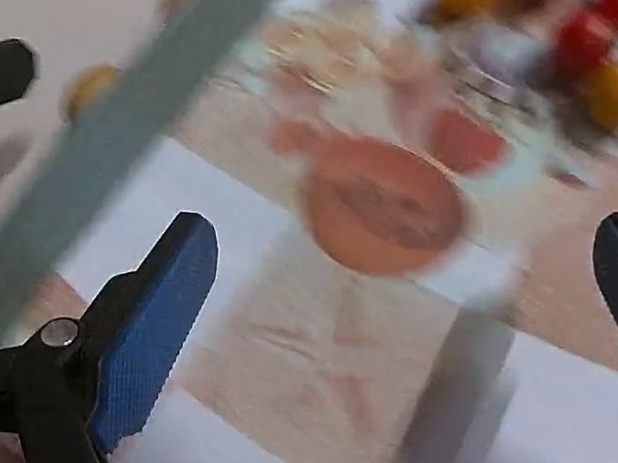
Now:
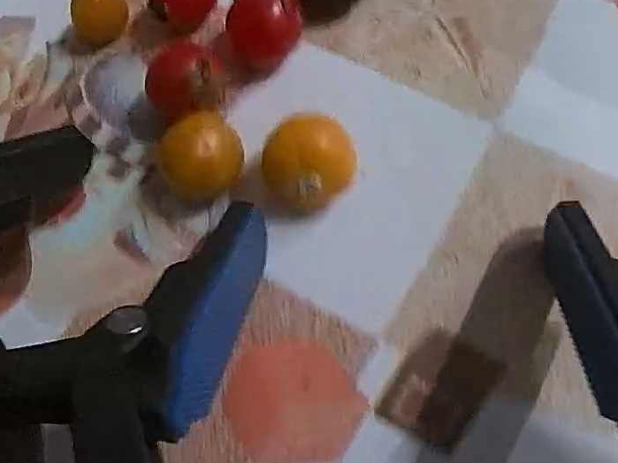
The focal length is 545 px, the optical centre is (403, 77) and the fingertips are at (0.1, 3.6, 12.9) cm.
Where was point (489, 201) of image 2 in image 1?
out of view
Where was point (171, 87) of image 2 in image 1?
[584, 47]
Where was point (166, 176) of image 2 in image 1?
[597, 115]
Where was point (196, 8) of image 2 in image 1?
out of view
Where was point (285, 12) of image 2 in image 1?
out of view
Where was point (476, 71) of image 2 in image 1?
out of view
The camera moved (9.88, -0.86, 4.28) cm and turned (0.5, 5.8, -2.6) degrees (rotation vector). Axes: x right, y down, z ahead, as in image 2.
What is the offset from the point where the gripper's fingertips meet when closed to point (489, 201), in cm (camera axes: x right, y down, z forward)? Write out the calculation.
Match in image 1: out of view, so can't triangulate
Depth: about 12.8 cm
Right of the camera = (x - centre x) * depth / focal length = (489 - 403) * 12.8 / 545 = 2.0 cm
Down from the camera = (y - centre y) * depth / focal length = (201 - 77) * 12.8 / 545 = 2.9 cm
From the fingertips = (right, down, depth) - fingertips = (2.0, 2.9, 12.8) - (0.1, 3.6, 12.9) = (1.9, -0.7, -0.1) cm
Between the fingers? yes
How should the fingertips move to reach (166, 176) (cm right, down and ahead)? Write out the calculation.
Match in image 1: (597, 115)
Lens distortion: too large to triangulate
Depth: about 11.8 cm
Right of the camera: about -5.6 cm
Down from the camera: about 2.3 cm
From the fingertips = (right, down, depth) - fingertips = (-5.6, 2.3, 11.8) - (0.1, 3.6, 12.9) = (-5.7, -1.3, -1.1) cm
Between the fingers? no
